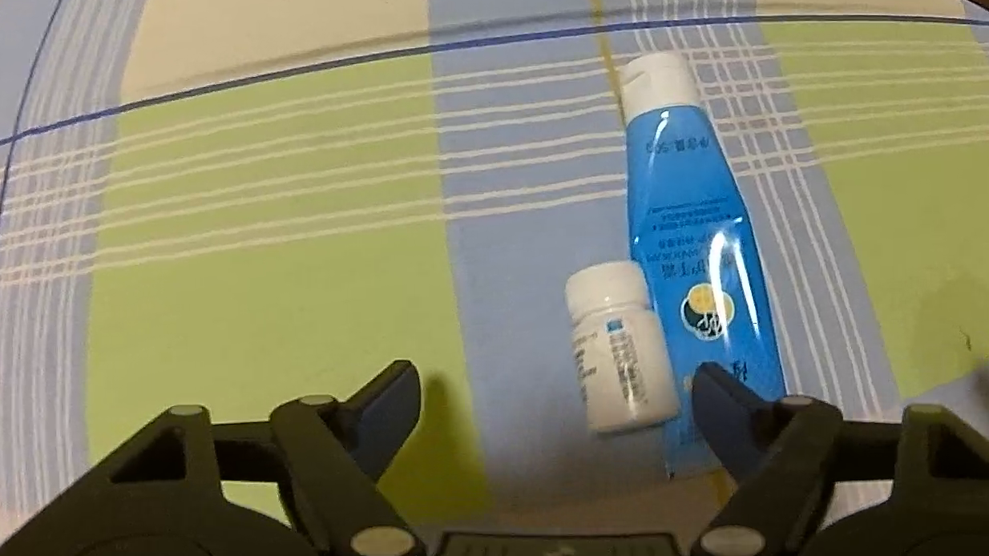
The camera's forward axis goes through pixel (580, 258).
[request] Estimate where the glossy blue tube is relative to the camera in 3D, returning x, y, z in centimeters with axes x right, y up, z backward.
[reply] (4.4, -0.7, -19.2)
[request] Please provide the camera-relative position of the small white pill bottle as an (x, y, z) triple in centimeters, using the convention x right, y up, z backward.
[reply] (1.7, -3.6, -16.2)
